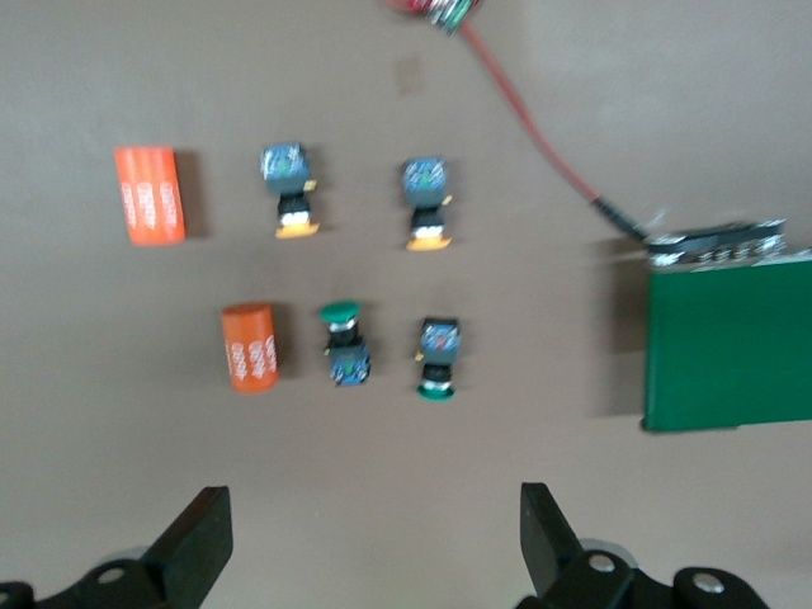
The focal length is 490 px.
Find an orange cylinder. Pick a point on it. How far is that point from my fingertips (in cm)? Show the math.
Where the fingertips would meet: at (379, 495), depth ≈ 16.4 cm
Orange cylinder: at (147, 174), depth ≈ 41.5 cm
Forward = object depth - fingertip depth = 41.5 - 16.4 = 25.1 cm
Right of the fingertips ≈ -21.2 cm
Down from the fingertips ≈ -17.7 cm
Distance = sqrt(forward^2 + right^2 + down^2) = sqrt(25.1^2 + (-21.2)^2 + (-17.7)^2) = 37.3 cm
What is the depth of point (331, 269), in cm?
47.8
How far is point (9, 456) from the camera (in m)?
0.548
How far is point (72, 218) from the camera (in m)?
0.468
